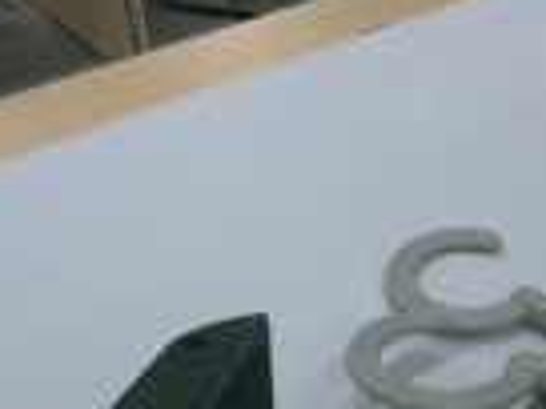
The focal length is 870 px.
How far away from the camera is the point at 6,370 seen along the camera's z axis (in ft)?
1.08

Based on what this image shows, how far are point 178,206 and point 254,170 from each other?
4.1 centimetres

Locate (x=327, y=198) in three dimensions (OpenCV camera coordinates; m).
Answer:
(0.025, -0.003, 0.399)

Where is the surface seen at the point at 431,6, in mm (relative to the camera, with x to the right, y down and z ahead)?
(105, -130, 583)

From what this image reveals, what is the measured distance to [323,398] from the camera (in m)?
0.30

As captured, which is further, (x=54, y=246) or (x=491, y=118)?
(x=491, y=118)

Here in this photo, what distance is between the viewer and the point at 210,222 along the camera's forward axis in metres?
0.39

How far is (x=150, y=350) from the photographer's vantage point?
0.33m

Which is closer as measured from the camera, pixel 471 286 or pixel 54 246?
pixel 471 286

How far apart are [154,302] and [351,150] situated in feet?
0.43

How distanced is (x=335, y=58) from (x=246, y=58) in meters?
0.06

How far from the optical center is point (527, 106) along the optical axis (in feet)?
1.48

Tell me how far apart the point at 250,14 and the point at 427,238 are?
1.61m

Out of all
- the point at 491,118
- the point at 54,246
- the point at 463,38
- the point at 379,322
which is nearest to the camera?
the point at 379,322

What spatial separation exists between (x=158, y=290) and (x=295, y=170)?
0.10 m

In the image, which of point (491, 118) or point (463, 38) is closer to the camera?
point (491, 118)

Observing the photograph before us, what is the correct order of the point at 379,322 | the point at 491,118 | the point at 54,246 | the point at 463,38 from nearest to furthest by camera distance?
the point at 379,322 → the point at 54,246 → the point at 491,118 → the point at 463,38

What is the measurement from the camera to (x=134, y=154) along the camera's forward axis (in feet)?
1.44

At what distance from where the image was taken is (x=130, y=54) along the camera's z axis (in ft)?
6.00

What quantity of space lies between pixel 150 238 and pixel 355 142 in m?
0.11

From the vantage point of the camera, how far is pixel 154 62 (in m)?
0.54

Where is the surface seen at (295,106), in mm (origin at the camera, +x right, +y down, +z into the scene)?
(13, -50, 464)

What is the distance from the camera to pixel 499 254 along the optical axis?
359 millimetres
